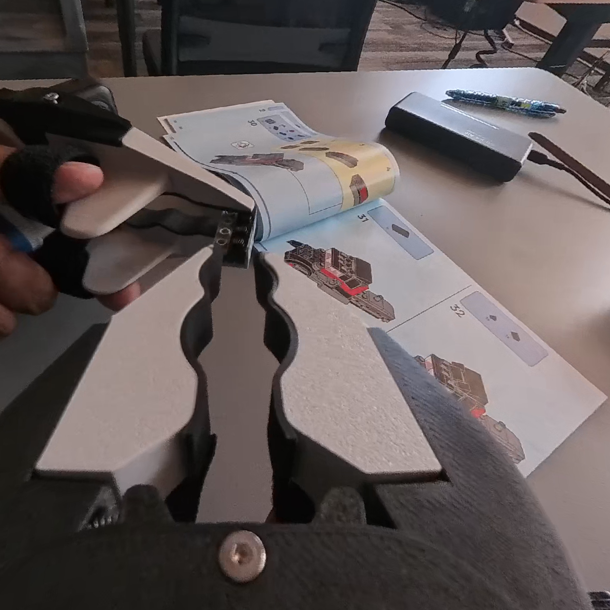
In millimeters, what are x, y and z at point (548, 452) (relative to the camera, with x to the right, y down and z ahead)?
(122, 75, 231)

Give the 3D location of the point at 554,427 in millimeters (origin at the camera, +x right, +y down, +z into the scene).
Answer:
(131, 65, 241)

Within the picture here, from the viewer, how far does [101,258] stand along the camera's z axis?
6.83 inches

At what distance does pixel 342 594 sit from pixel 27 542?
43 millimetres

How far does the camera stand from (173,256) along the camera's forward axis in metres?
0.189

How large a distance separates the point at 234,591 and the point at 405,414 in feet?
0.144

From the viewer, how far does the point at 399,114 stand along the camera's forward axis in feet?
1.295

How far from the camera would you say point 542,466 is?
226 millimetres

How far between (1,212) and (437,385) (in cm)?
17.9

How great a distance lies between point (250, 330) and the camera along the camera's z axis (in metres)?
0.229

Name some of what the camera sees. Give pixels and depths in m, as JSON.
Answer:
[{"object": "open booklet", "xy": [408, 299], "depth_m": 0.272}, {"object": "black power bank", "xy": [456, 142], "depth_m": 0.387}, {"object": "blue pen", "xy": [503, 104], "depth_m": 0.489}, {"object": "grey tabletop", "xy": [483, 224], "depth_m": 0.344}]

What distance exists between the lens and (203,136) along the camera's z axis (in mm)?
332

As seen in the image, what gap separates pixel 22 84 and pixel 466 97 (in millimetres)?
476

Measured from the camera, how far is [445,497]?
2.66 inches

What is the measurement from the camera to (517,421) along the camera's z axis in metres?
0.237

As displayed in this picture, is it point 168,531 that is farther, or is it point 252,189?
point 252,189
